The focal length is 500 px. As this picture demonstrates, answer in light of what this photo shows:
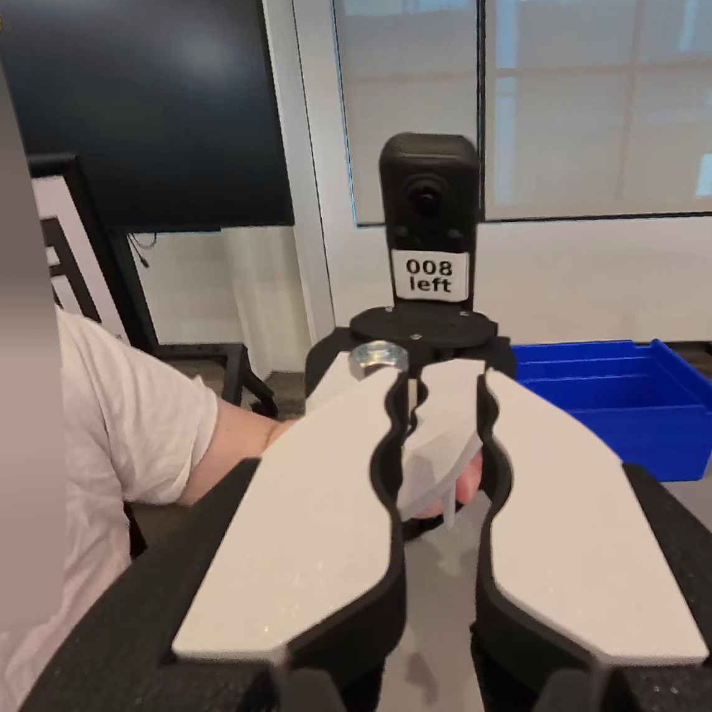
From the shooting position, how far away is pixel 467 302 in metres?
0.27

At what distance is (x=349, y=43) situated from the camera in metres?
2.74

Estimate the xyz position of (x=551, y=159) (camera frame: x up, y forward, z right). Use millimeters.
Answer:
(1044, 2694, 1083)

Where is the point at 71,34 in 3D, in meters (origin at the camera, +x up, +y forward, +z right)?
(0.836, 1.609, -0.723)

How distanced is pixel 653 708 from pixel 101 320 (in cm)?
87.5

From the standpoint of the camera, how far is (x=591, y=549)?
2.68 inches

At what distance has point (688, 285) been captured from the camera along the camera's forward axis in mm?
2654

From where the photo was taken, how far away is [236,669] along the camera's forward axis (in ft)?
0.20

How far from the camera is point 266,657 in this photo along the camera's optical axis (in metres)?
0.06

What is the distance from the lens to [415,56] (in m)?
2.69

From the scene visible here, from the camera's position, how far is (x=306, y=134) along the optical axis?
2755 mm

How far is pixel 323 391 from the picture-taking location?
0.20 meters

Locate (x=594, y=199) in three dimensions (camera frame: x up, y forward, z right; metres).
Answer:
(0.862, 2.706, 1.348)

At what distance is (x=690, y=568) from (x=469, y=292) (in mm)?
214
